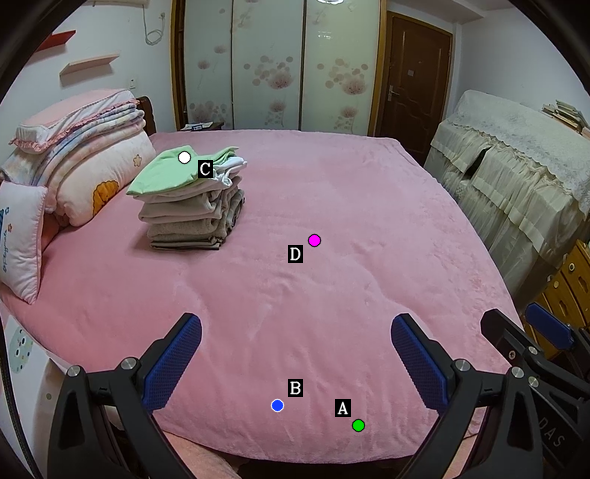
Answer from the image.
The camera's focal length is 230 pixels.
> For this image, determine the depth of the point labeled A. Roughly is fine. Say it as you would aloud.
twenty-six centimetres
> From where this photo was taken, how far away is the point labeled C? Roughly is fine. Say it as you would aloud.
fifty-nine centimetres
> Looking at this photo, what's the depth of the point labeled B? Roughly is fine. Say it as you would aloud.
thirty centimetres
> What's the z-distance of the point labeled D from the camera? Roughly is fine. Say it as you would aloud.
sixty centimetres
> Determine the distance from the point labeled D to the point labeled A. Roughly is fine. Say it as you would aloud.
forty-five centimetres
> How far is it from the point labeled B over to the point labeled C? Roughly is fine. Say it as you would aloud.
sixty-five centimetres
